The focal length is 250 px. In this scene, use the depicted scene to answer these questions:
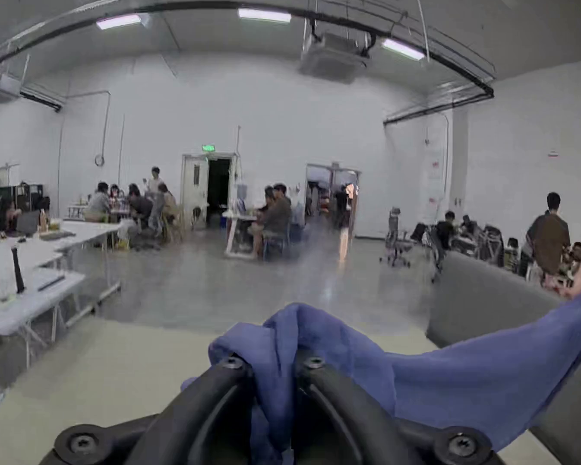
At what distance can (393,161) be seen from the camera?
7.26 m

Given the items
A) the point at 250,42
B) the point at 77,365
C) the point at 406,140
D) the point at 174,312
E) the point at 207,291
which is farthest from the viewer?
the point at 406,140

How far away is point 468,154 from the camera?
626.2cm

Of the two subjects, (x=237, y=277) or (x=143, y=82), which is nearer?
(x=237, y=277)

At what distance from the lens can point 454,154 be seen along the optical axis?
624.3 centimetres

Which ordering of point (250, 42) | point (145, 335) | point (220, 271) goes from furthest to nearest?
point (250, 42), point (220, 271), point (145, 335)

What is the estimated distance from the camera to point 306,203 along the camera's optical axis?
7.30m

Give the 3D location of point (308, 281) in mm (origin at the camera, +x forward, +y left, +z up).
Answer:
(3530, -272, -711)

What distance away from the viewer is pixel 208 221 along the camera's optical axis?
22.418ft

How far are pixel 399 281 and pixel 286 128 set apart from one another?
16.272 feet

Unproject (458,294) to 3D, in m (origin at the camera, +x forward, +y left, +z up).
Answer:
(1.084, -0.889, -0.315)

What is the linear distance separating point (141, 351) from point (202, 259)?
3231 mm

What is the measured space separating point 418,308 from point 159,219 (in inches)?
175.56

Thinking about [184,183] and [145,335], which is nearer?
[145,335]

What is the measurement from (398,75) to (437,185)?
3.64m

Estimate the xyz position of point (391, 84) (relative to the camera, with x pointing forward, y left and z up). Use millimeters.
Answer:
(6759, -3396, 4849)

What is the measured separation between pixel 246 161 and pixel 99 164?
442.2cm

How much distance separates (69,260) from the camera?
143.8 centimetres

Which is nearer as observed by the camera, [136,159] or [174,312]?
[174,312]

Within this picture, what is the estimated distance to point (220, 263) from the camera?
12.767 feet

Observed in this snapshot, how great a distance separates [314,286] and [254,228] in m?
1.39

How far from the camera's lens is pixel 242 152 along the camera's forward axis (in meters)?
6.44

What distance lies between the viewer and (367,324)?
7.852ft
